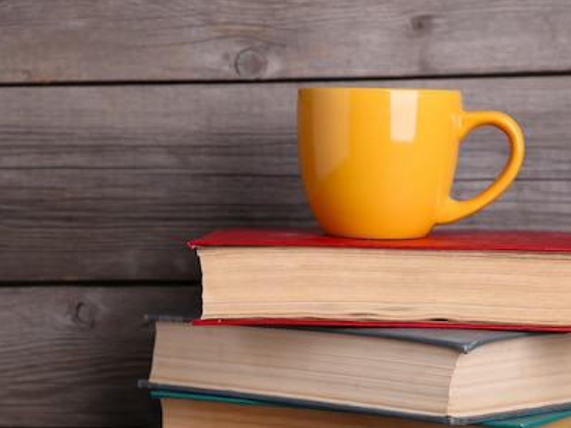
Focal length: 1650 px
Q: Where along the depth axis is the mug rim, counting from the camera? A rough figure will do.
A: approx. 0.82 m
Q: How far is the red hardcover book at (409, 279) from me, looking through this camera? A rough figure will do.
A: approx. 0.79 m
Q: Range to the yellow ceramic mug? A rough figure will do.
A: approx. 0.81 m
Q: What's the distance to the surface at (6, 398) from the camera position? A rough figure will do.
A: approx. 0.95 m
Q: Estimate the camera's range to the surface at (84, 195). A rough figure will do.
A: approx. 0.95 m
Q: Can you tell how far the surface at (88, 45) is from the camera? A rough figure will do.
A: approx. 0.94 m
